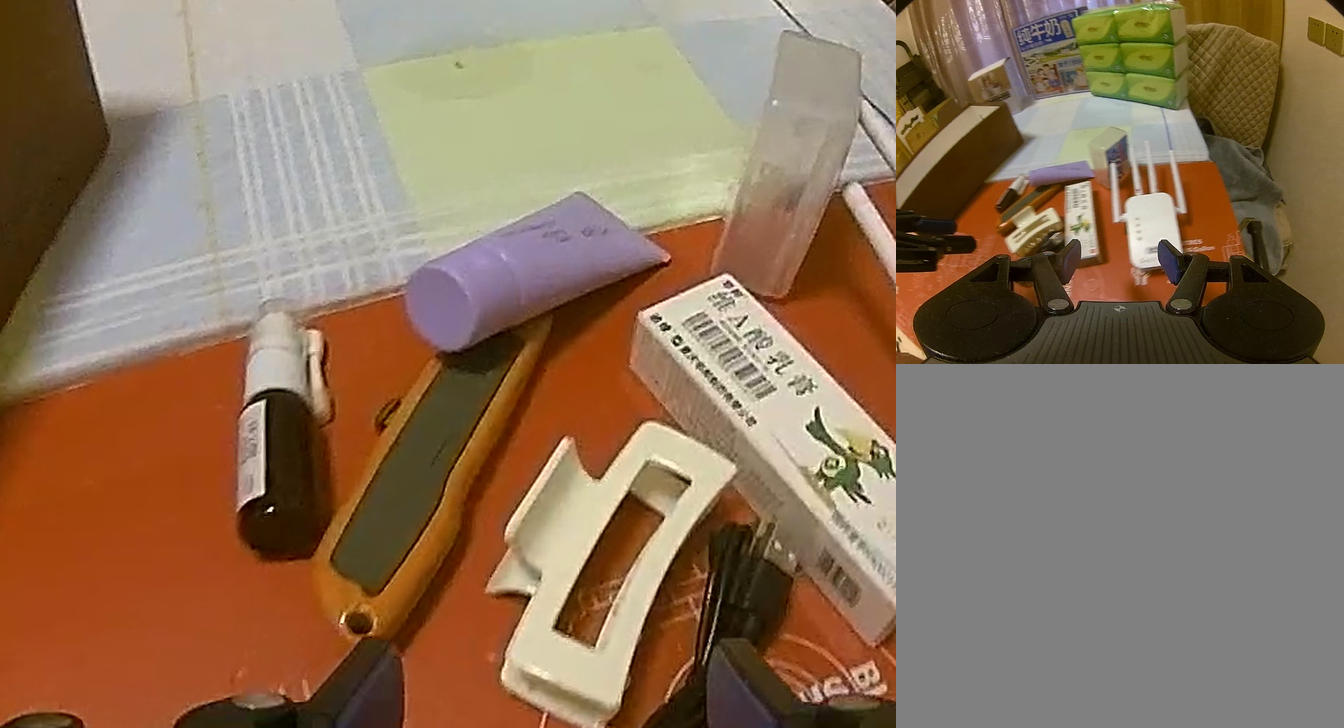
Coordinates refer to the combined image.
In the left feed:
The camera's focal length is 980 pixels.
what depth is the long white carton near (805,455) at
(A) 0.555 m
(B) 0.269 m
Answer: (B) 0.269 m
Has the dark bottle near (282,442) got more than 0.5 m of space between it and the camera?
(A) No
(B) Yes
Answer: (A) No
How far away does the purple tube near (531,273) sit from the point where this was shot?
(A) 0.558 m
(B) 0.301 m
(C) 0.163 m
(D) 1.035 m
Answer: (B) 0.301 m
